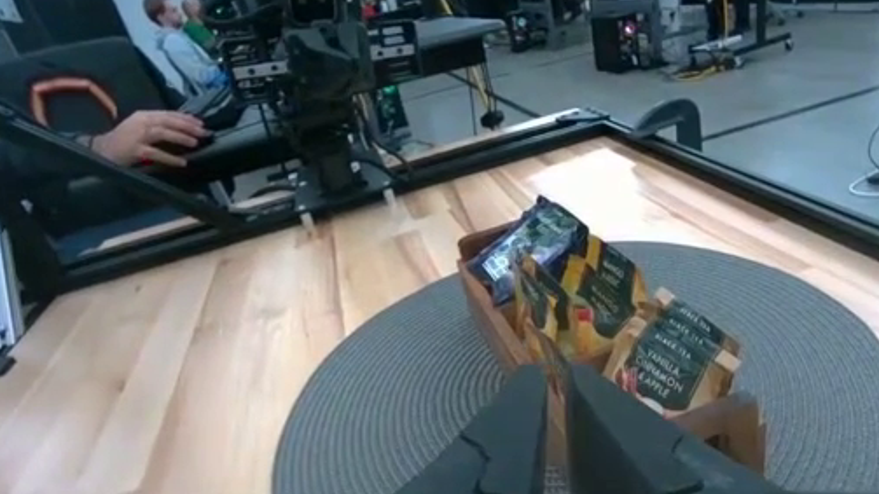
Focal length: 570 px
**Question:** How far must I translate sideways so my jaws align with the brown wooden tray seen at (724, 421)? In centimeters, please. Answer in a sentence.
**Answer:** The left/right gap between the gripper fingers and the brown wooden tray seen at (724, 421) measures 8.2 centimeters to the right.

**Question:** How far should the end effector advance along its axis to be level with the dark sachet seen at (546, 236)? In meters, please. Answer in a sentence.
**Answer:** Along the tool axis, the dark sachet seen at (546, 236) sits beyond the tool tip by 0.266 meters.

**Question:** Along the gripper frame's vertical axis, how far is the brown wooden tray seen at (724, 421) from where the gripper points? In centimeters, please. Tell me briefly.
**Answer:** Move 7.8 centimeters down.

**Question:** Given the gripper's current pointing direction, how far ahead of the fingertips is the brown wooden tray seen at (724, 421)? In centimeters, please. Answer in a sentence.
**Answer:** The approach-axis offset between the TCP and the brown wooden tray seen at (724, 421) is 10.6 centimeters.

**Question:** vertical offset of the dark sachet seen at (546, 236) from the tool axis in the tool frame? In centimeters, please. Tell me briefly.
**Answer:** Move 4.1 centimeters down.

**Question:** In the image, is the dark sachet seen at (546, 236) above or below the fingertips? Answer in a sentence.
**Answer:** The dark sachet seen at (546, 236) appears above the fingertips in the image.

